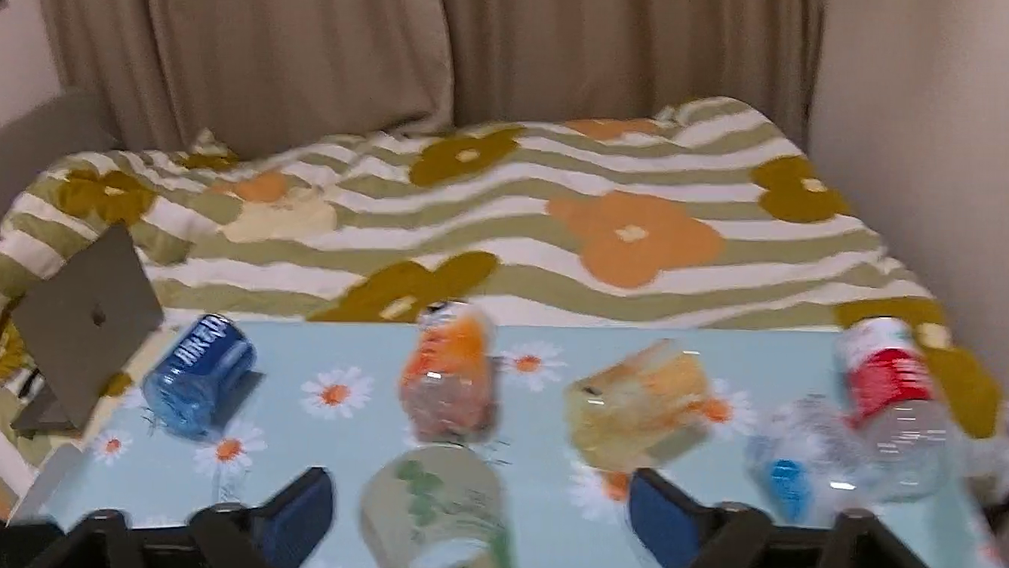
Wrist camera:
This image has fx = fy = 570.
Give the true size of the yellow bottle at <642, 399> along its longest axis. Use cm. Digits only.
9
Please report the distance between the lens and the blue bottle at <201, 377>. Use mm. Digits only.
393
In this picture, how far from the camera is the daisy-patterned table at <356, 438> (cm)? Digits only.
40
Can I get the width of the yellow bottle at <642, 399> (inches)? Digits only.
2
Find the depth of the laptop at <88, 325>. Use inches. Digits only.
28
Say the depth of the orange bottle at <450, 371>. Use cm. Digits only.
36
